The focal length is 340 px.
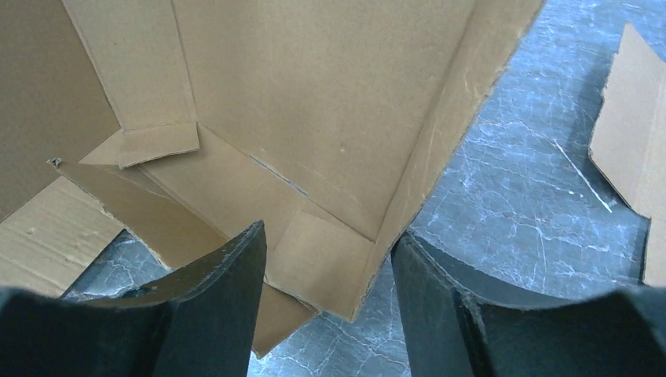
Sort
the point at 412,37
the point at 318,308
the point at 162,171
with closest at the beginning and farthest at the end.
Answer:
1. the point at 412,37
2. the point at 318,308
3. the point at 162,171

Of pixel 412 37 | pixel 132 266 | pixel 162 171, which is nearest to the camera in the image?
pixel 412 37

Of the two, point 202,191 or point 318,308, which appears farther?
point 202,191

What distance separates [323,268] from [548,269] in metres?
0.148

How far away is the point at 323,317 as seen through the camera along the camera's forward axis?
0.209m

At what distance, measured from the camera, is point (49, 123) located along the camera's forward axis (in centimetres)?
22.2

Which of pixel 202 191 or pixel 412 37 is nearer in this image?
pixel 412 37

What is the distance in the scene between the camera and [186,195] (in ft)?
0.793

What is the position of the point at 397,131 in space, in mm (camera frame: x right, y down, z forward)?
(31, -27, 160)

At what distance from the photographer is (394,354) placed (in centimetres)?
19.8

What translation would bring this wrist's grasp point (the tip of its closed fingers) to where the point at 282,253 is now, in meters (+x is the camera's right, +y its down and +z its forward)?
(-0.030, 0.024, 0.068)

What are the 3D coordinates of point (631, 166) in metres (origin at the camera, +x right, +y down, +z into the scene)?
(0.223, -0.017, 0.249)

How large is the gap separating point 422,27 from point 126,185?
0.200 meters

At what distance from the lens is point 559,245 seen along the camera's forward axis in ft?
0.753

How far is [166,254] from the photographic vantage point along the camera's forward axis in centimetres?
16.5

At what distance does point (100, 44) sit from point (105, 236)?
128 millimetres

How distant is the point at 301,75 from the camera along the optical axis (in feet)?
0.582

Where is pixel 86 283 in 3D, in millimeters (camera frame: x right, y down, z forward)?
(-161, 62, 221)

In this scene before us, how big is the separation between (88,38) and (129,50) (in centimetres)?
2.3

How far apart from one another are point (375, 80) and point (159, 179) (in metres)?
0.178

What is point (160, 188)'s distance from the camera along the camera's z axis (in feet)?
0.794

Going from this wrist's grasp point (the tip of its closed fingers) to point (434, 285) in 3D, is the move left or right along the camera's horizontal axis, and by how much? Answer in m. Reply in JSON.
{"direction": "right", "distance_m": 0.027}

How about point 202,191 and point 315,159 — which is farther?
point 202,191

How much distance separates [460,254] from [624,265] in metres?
0.107

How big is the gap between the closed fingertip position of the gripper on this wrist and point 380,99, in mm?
63

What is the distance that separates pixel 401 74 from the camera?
0.465 feet

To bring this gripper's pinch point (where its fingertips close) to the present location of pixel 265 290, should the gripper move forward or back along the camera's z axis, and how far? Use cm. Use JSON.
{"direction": "forward", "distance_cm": 5.1}
